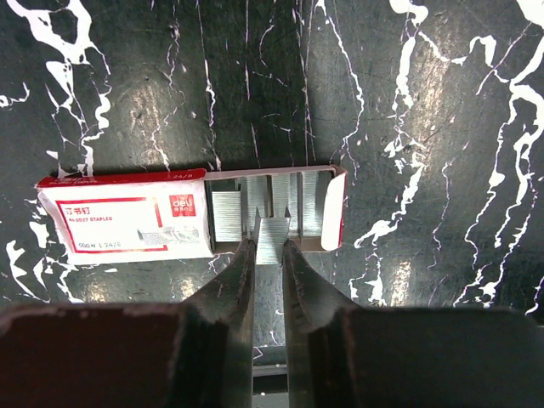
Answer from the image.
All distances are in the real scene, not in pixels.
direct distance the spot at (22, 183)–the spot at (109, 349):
15 centimetres
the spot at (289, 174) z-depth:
14 centimetres
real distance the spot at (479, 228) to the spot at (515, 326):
15 centimetres
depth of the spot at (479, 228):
17 centimetres
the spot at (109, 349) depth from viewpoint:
3 centimetres
